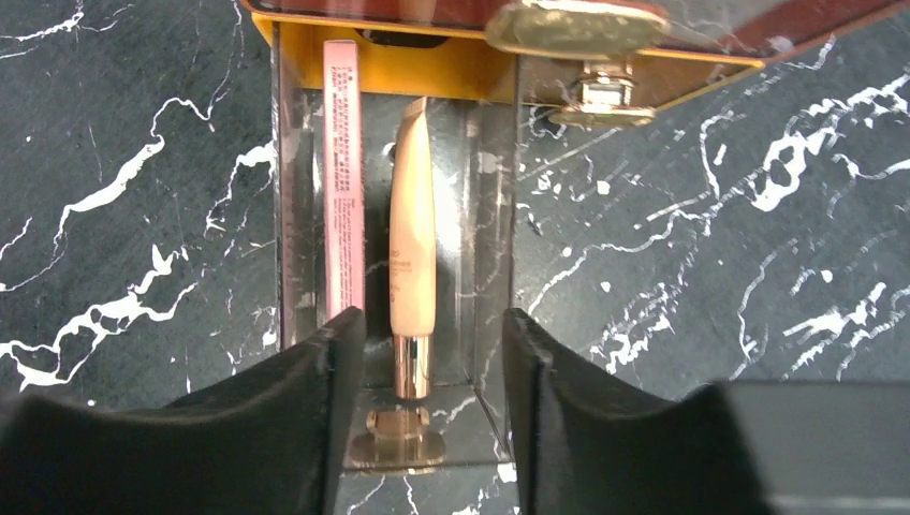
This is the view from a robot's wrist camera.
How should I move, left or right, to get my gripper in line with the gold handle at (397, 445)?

left

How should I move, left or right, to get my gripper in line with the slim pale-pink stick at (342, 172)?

left

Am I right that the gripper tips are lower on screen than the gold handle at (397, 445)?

no

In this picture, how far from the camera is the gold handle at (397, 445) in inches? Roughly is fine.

7 in

